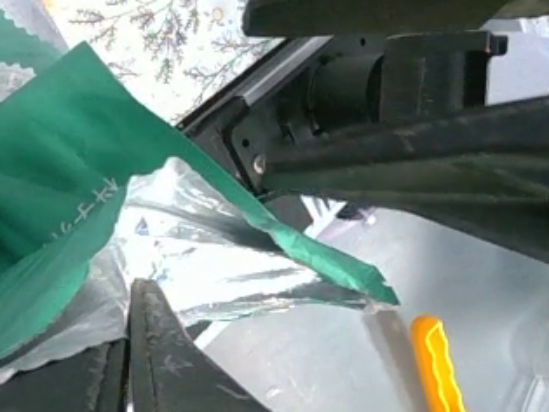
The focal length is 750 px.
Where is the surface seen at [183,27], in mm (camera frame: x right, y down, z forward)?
(-63, -121, 505)

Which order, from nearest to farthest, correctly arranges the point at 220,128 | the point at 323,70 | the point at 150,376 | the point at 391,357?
the point at 150,376 < the point at 220,128 < the point at 323,70 < the point at 391,357

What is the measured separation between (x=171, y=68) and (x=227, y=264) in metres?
0.361

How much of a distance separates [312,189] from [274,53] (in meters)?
0.439

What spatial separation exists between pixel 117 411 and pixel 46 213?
0.310 feet

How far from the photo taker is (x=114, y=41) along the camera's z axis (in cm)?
47.0

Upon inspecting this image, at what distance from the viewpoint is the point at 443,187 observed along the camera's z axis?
0.457ft

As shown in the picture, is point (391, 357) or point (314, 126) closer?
point (314, 126)

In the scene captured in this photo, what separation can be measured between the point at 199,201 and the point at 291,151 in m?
0.029

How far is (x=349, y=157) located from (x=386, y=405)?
1.912 feet

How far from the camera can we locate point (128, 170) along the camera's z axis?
16.8 centimetres

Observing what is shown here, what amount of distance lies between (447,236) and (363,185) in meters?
0.595

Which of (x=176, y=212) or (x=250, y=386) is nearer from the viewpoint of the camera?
(x=176, y=212)

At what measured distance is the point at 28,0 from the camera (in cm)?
21.7

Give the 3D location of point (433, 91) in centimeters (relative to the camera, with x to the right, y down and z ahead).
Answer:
(9.3, -6.9, 47.4)

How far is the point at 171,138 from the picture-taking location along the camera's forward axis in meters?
0.165

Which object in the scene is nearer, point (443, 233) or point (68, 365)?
point (68, 365)

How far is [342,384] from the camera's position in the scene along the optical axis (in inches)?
25.11

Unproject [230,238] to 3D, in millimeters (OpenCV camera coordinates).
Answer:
(-10, 7, 159)

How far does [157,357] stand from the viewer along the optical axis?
0.098 m

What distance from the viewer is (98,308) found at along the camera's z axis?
12.0 centimetres

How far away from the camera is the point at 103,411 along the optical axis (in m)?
0.080

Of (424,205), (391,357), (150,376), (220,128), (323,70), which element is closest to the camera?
(150,376)
